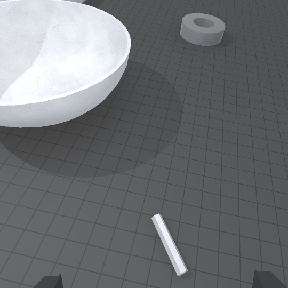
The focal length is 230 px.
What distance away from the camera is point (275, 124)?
0.240 m

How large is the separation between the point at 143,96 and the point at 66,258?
0.561ft

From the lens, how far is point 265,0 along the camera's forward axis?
0.468m

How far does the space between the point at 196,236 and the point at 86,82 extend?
19.2 centimetres

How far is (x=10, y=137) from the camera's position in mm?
216

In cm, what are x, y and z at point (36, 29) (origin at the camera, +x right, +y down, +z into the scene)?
(-12.0, -12.8, 27.2)

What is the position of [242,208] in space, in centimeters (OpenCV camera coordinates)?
(7.8, 5.1, 17.9)

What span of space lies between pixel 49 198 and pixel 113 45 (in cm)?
16.6

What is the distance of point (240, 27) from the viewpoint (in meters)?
0.382

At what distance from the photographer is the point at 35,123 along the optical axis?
0.591 feet

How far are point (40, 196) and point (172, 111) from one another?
145 millimetres

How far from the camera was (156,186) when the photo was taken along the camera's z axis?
189 mm

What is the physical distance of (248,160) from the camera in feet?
0.685

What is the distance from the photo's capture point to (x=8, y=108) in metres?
0.158

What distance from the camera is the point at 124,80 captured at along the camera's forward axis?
10.85 inches

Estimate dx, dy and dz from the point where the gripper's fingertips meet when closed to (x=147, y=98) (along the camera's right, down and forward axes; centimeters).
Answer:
(-0.4, -12.6, 12.8)

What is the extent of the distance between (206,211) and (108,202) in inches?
2.95

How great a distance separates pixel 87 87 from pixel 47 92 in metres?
0.101

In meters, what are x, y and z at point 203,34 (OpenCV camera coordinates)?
(0.084, -0.154, 0.324)
